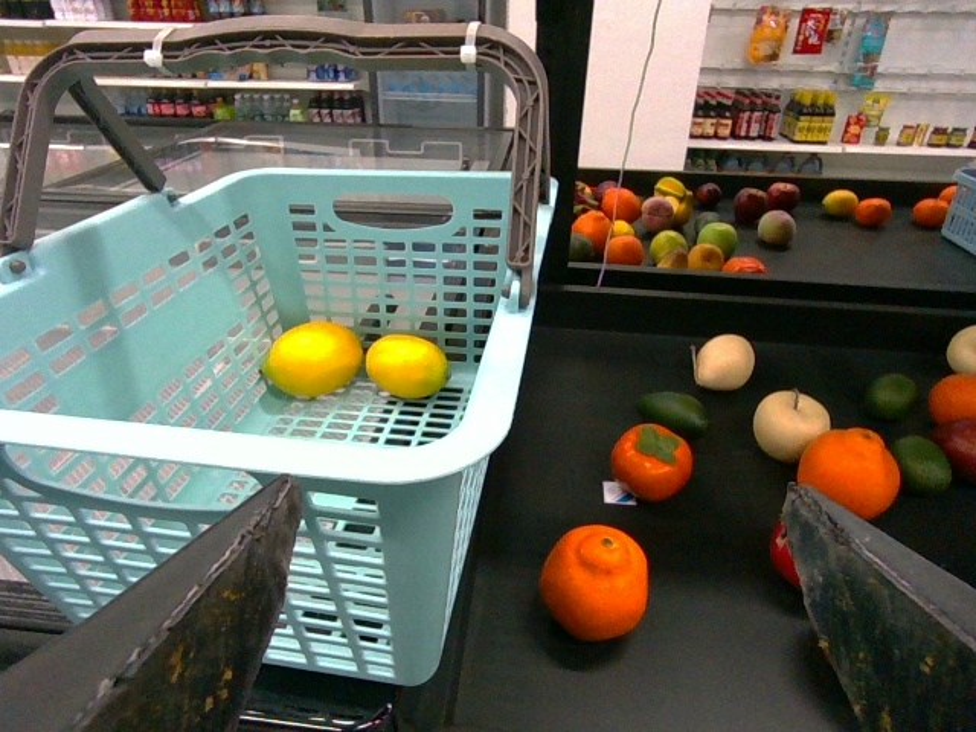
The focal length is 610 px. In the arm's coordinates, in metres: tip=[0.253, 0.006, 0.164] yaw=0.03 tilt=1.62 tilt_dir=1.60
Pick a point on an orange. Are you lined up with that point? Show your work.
Orange: pixel (595, 580)
Spot straight below the gripper: below the picture
Error right in the picture ≈ 0.085 m
Error up in the picture ≈ 0.278 m
Picture right, in the arm's axes = (cos(yaw), sin(yaw)) = (cos(0.03), sin(0.03)) = (1.000, 0.030)
Picture up, in the arm's axes = (-sin(yaw), cos(yaw)) = (-0.030, 1.000)
Move = error right * picture right + error up * picture up = 0.085 * (1.000, 0.030) + 0.278 * (-0.030, 1.000) = (0.077, 0.281) m
Target = tip + move = (0.253, 0.006) + (0.077, 0.281) = (0.330, 0.287) m
Distance to move = sqrt(0.077^2 + 0.281^2) = 0.291 m
Lined up (within 0.02 m)? 0.291 >= 0.02, so no
